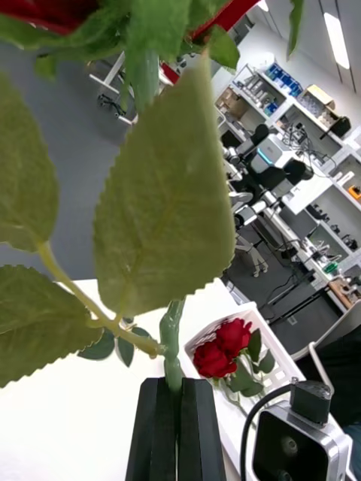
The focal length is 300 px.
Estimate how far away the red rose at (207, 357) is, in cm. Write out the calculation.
True size ≈ 8.1 cm
Endpoints: (197, 347), (224, 375)
Size in the image = √((224 − 197)² + (375 − 347)²) = 39 px
Depth = focal length × true size / size in the image = 300 × 8.1 / 39 = 62.3 cm
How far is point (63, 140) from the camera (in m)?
2.671
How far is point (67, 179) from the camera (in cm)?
228.5
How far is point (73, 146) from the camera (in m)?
2.720
